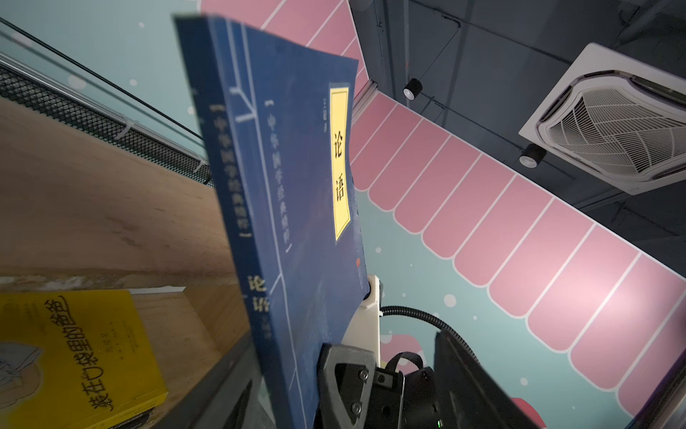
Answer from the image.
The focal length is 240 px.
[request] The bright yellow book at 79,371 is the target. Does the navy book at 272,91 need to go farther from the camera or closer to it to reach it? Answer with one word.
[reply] farther
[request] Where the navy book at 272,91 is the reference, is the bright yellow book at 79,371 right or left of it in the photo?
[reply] left
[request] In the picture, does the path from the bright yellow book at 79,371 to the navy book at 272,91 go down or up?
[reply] up
